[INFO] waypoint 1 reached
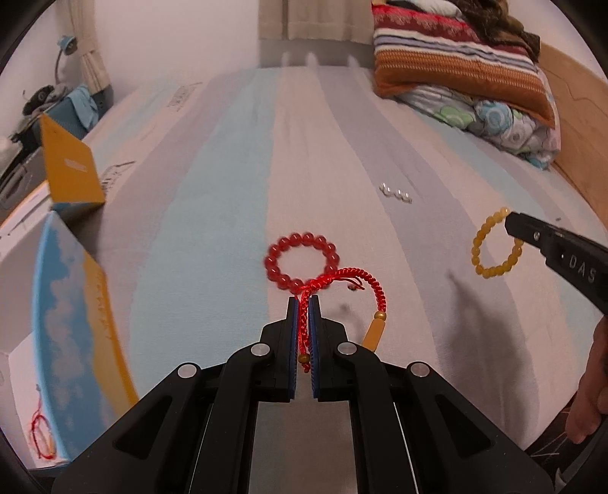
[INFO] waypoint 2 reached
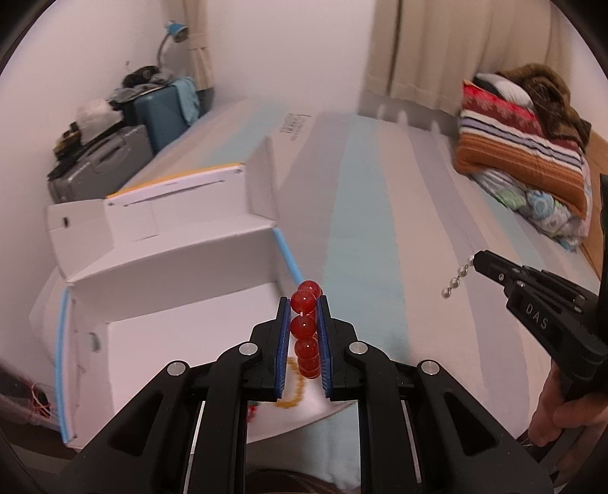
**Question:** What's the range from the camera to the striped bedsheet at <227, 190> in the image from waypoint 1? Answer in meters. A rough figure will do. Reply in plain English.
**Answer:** About 0.32 m.

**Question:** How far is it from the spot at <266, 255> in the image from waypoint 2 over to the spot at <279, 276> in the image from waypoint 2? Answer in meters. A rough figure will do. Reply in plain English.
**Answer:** roughly 0.04 m

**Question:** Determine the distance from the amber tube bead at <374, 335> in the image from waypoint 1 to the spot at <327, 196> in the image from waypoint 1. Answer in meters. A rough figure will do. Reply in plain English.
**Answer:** About 0.22 m apart.

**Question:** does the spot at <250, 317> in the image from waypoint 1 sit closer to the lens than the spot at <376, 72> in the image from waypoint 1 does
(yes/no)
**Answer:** Yes.

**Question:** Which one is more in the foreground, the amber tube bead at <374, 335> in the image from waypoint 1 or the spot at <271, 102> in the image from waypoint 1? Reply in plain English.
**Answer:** The closer one is the amber tube bead at <374, 335> in the image from waypoint 1.

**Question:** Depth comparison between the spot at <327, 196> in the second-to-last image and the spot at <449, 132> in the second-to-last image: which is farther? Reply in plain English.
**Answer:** The farther one is the spot at <449, 132> in the second-to-last image.

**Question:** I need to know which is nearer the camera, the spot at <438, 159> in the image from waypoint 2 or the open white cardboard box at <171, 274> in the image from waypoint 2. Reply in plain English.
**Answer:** The open white cardboard box at <171, 274> in the image from waypoint 2, it seems.

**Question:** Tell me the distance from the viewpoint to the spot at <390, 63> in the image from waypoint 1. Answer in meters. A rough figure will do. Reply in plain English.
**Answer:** 0.53 m or so.

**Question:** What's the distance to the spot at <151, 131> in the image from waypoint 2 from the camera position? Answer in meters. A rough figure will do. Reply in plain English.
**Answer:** It's 0.76 m away.

